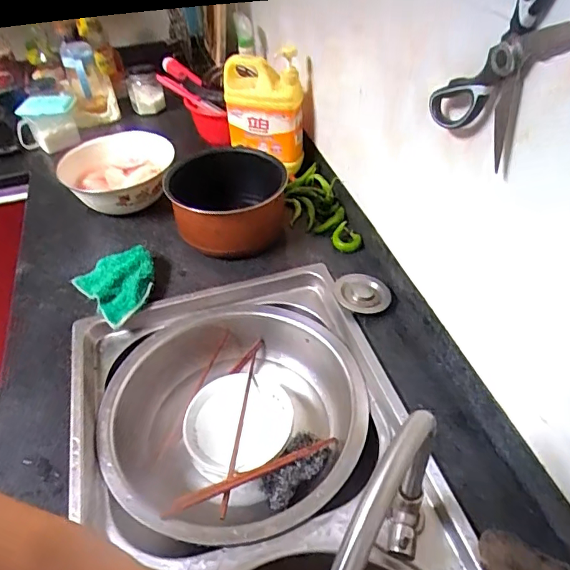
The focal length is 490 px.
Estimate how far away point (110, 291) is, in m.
0.751
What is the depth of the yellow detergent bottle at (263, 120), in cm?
96.2
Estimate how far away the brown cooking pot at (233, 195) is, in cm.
87.4
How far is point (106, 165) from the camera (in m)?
0.912
